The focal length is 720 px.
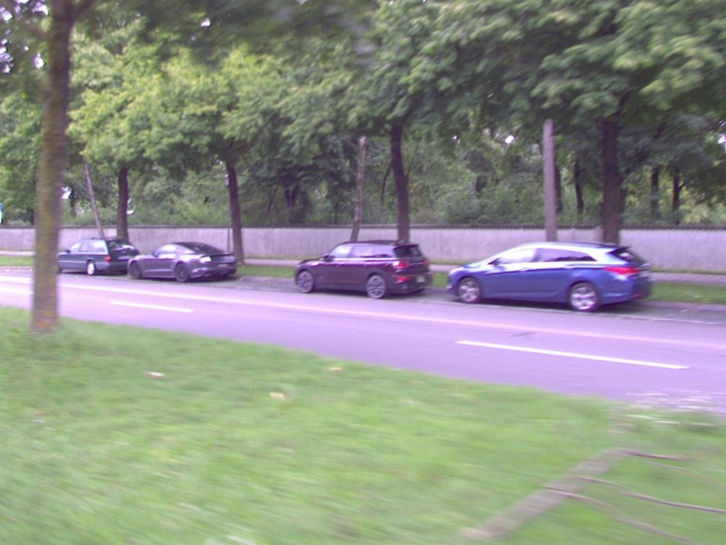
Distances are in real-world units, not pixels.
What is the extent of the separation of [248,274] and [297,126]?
8357 mm

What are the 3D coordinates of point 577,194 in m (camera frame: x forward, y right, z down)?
(57.98, 16.96, -6.04)

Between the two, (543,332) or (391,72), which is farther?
(391,72)

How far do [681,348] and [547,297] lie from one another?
5857 millimetres

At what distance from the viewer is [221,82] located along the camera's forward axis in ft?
77.2

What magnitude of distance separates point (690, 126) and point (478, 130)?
1007 cm

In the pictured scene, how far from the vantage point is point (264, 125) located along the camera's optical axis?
22000 millimetres

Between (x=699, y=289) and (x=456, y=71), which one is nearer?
(x=456, y=71)

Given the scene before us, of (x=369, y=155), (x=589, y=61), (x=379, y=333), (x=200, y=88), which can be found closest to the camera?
(x=379, y=333)

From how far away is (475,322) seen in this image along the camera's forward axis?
1372 centimetres

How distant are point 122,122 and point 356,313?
53.7 ft

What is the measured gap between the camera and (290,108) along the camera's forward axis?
66.6 feet

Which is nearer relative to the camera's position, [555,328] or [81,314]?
[555,328]

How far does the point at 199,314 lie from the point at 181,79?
11173 mm

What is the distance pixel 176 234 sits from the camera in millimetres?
47533

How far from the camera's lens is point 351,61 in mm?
6410

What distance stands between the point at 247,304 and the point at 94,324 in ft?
22.2

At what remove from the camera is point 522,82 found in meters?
17.1

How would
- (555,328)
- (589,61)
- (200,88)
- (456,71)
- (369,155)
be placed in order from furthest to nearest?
(369,155)
(200,88)
(456,71)
(589,61)
(555,328)

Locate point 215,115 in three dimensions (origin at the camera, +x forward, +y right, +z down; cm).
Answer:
(2475, -519, -536)

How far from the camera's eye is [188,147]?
80.4 feet

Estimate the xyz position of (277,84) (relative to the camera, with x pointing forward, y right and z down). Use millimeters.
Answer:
(21640, -2638, -5597)

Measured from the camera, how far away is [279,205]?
5029cm
